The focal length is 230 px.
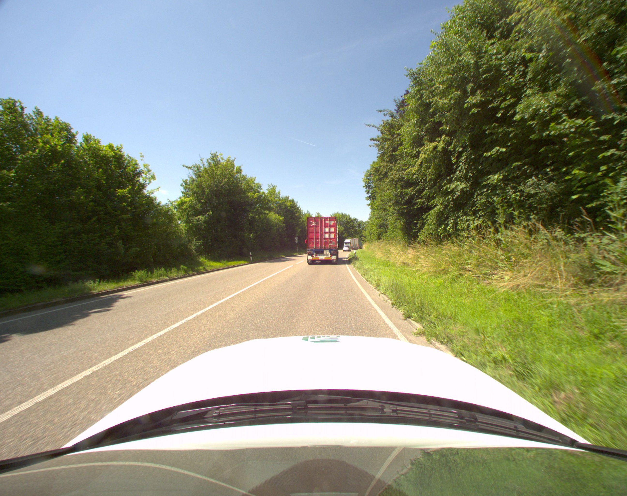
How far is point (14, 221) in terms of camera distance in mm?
8603

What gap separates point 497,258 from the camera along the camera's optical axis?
21.2 feet

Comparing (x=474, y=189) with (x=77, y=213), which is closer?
(x=474, y=189)

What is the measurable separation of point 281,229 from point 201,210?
21.8 metres

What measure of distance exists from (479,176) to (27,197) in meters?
16.3

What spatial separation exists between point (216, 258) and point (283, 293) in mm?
17321

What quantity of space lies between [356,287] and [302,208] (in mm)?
56634

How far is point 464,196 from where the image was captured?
874 cm

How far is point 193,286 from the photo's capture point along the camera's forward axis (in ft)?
28.8

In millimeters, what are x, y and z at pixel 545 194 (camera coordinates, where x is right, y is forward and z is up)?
(5514, 5673, 1254)

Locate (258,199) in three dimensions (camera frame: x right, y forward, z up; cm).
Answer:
(-890, 3525, 700)

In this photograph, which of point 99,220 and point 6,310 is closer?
point 6,310

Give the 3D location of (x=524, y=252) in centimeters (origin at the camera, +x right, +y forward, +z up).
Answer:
(491, 557, -14)

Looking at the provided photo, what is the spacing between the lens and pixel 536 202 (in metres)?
6.14

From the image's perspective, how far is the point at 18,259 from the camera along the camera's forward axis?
8383 millimetres

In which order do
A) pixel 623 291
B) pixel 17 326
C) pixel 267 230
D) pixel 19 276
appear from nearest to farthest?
pixel 623 291, pixel 17 326, pixel 19 276, pixel 267 230

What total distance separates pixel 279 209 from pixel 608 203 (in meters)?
47.5

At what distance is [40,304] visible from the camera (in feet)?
20.6

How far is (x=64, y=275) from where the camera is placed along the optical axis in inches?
388

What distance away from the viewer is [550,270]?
4.80m

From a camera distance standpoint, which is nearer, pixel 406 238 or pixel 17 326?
pixel 17 326

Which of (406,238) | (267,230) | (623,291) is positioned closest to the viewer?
(623,291)

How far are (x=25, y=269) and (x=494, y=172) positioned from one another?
52.5 feet
